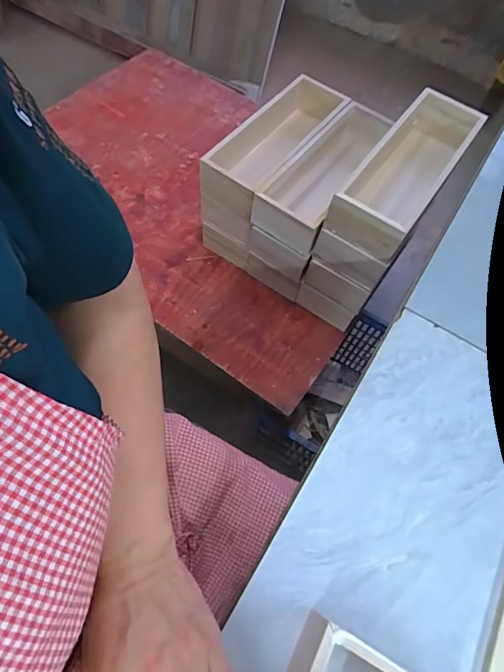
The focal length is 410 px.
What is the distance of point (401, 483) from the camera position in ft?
1.192

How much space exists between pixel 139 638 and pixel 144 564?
0.042 m

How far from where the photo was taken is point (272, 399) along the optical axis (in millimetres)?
635

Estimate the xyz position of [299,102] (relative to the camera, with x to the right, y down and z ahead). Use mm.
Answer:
(85, -416, 727)

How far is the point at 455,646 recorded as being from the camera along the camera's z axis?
1.025 ft

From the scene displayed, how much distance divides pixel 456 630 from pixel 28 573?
0.328m

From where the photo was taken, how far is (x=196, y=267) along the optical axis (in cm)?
74.1

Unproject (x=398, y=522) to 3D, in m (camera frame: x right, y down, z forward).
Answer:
(0.125, 0.159, 0.347)

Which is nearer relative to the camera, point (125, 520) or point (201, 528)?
point (125, 520)

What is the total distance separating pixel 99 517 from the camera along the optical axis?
0.579 ft

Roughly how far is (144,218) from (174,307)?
203 mm

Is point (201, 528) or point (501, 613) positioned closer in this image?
point (501, 613)

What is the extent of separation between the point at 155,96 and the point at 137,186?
308 millimetres

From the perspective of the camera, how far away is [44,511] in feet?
0.495

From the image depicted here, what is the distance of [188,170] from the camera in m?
0.843

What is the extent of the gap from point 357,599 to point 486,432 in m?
0.196

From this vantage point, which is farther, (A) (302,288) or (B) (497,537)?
(A) (302,288)

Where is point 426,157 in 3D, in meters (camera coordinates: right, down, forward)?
(0.263, -0.269, 0.614)

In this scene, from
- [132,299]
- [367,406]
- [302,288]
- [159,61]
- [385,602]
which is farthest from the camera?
[159,61]

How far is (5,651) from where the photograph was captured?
0.140 m

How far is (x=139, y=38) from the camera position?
1677 mm

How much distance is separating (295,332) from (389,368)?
29.4cm

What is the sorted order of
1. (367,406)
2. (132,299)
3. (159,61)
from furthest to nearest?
(159,61)
(367,406)
(132,299)
